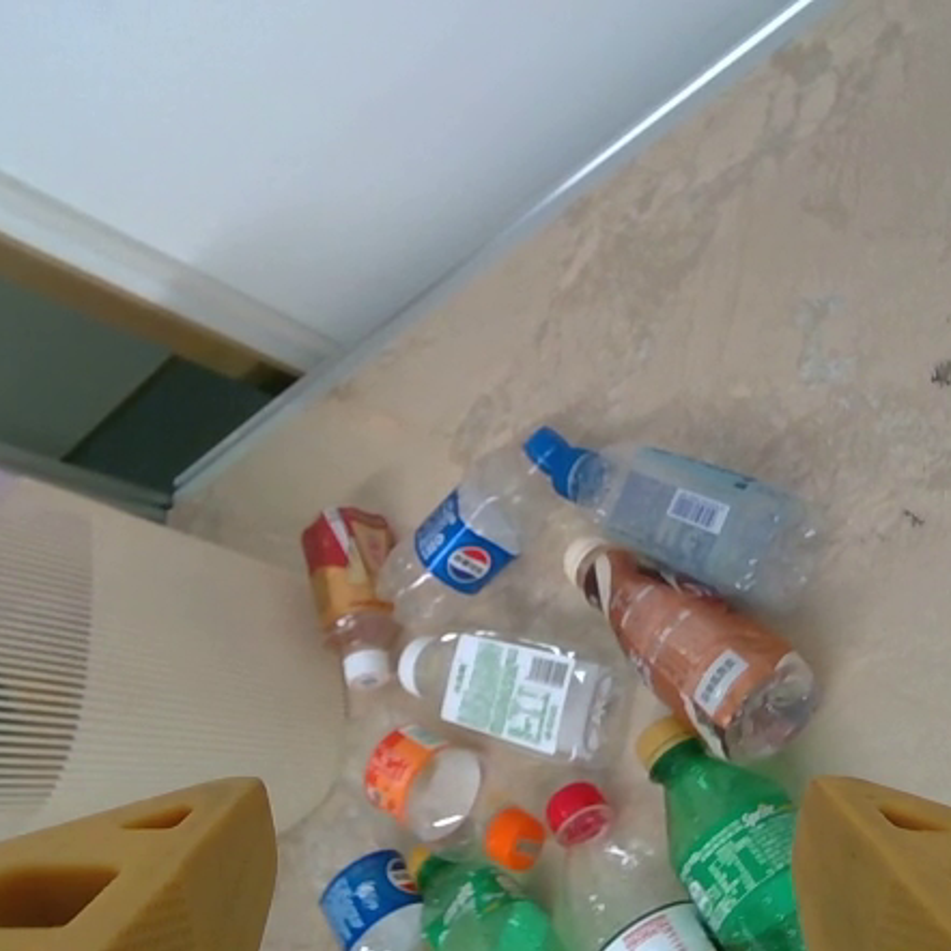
Passing an item from the spot of the brown bottle at (728, 672) to the spot of the blue cap at (549, 452), which image direction does it move: left or right?
left
If I drag the brown bottle at (728, 672) straight toward the white-labelled bottle at (556, 704), which way does it move in the image, right or left?
left
